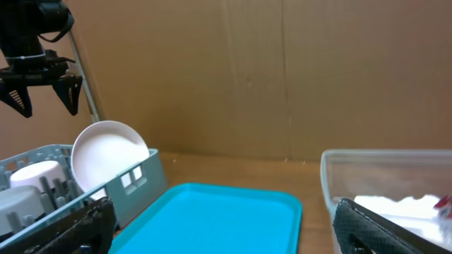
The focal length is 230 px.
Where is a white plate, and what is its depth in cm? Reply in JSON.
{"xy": [110, 147], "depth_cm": 51.7}
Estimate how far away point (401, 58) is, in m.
0.47
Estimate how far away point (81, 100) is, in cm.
94.1
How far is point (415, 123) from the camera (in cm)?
50.1
